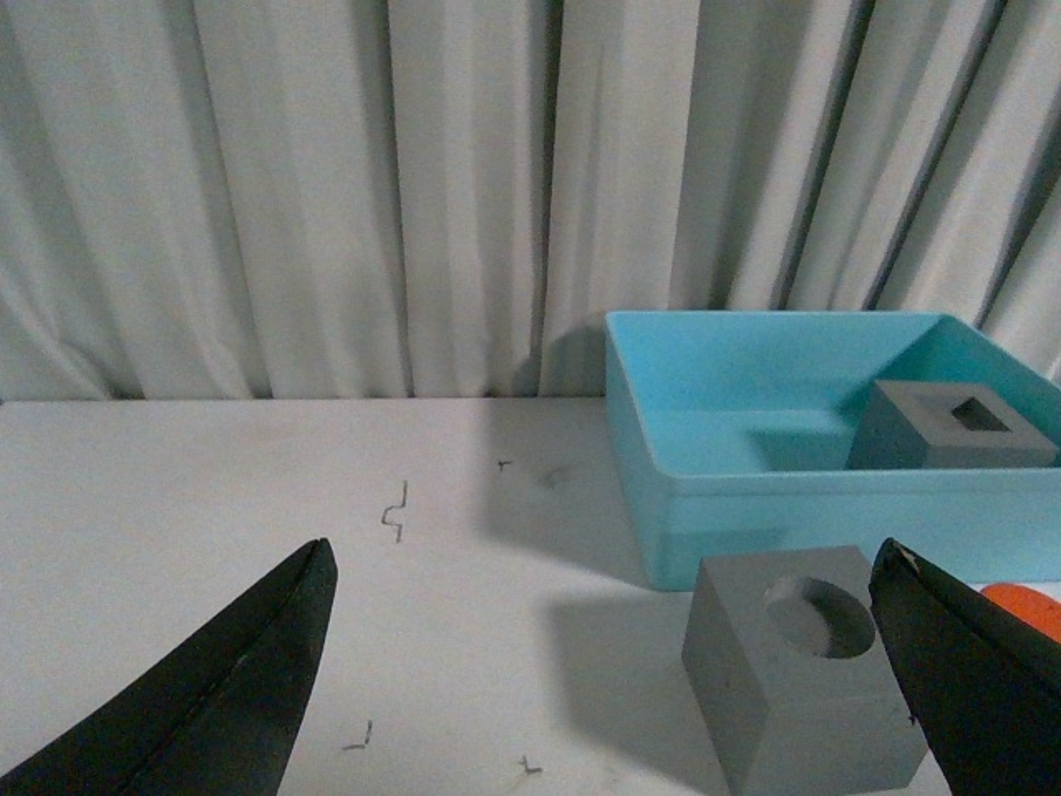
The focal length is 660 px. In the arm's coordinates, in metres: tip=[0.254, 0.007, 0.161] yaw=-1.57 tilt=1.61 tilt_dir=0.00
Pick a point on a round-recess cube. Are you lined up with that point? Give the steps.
Round-recess cube: pixel (804, 682)
Going straight down, the gripper lands: below the picture
Gap right in the picture ≈ 0.115 m
Gap up in the picture ≈ 0.113 m
Picture right, in the arm's axes = (cos(yaw), sin(yaw)) = (cos(-1.57), sin(-1.57)) = (0.001, -1.000)
Picture up, in the arm's axes = (-sin(yaw), cos(yaw)) = (1.000, 0.001)
Move = gap right · picture right + gap up · picture up = 0.115 · (0.001, -1.000) + 0.113 · (1.000, 0.001) = (0.113, -0.115) m
Target = tip + move = (0.254, 0.007) + (0.113, -0.115) = (0.367, -0.108) m
Distance to move = √(0.113² + (-0.115)²) = 0.161 m
Lined up (within 0.02 m)? 0.161 ≥ 0.02, so no
